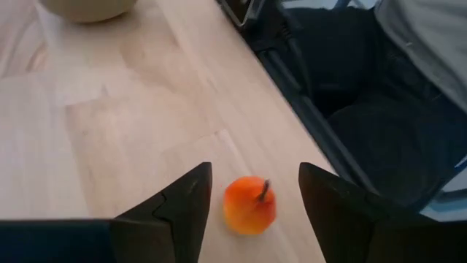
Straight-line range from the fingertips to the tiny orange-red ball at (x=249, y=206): 0.020 m.
